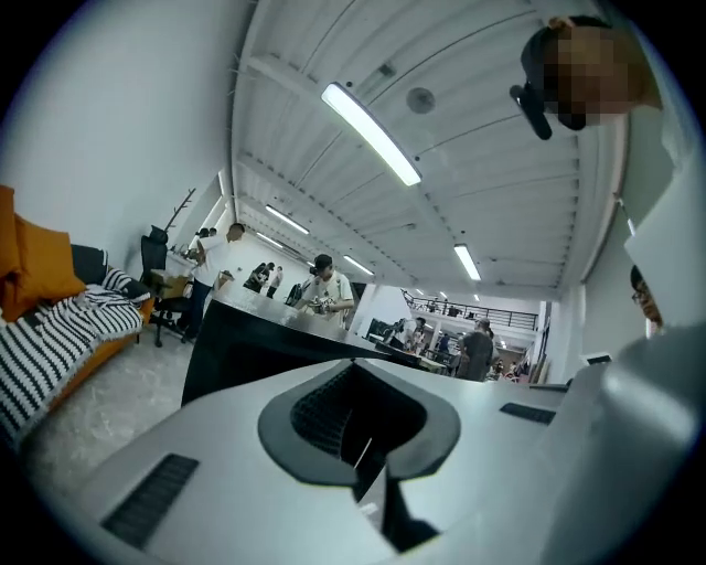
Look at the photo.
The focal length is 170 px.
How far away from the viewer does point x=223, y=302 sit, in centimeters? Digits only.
13.7
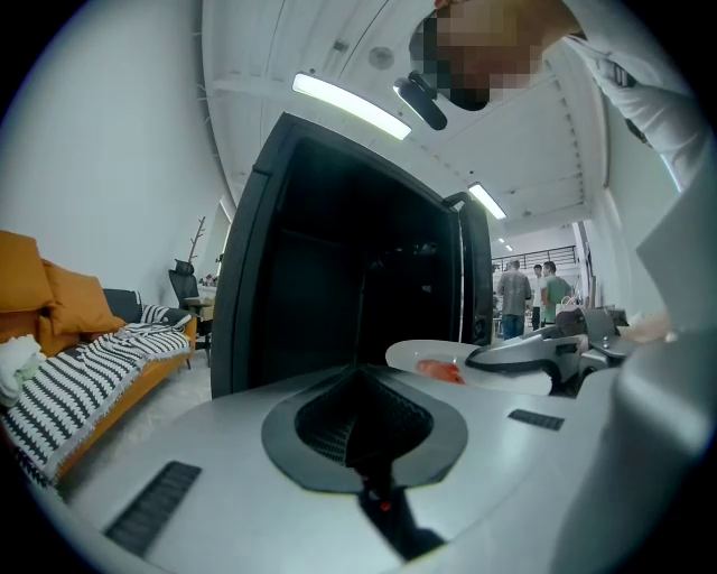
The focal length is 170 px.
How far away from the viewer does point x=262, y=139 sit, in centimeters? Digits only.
165.3
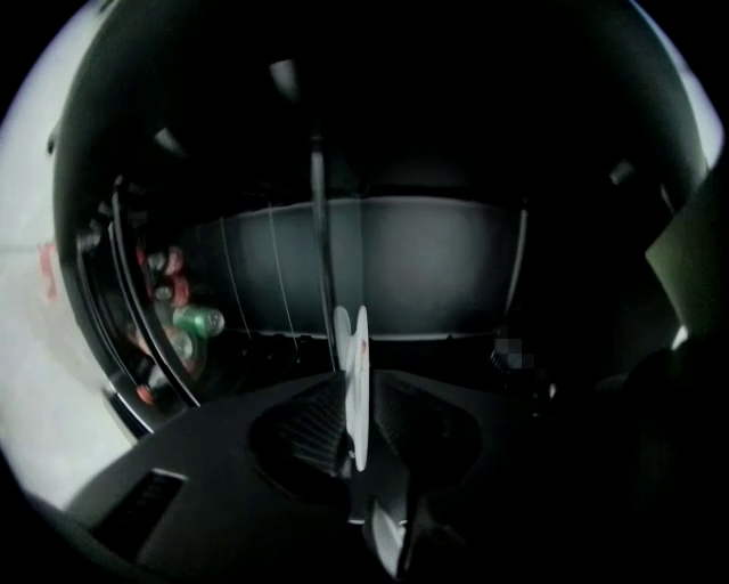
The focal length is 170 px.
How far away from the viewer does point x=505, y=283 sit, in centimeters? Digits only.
28.1
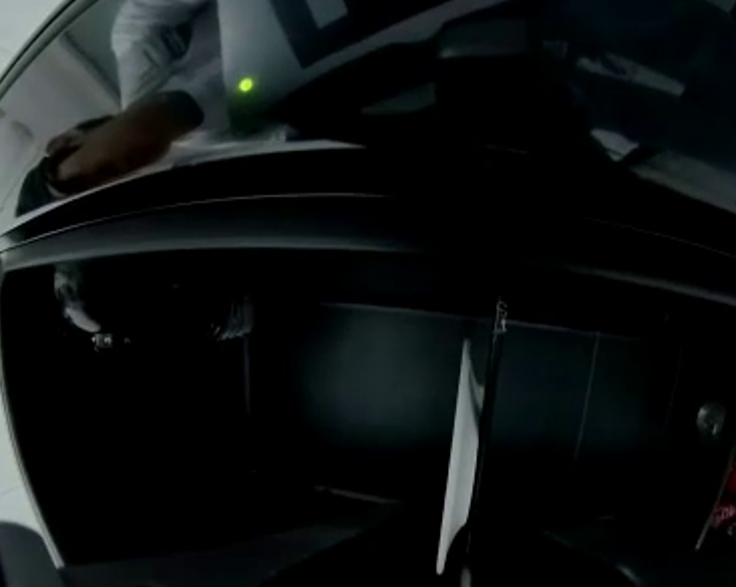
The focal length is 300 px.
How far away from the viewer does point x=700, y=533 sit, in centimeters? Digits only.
13.9
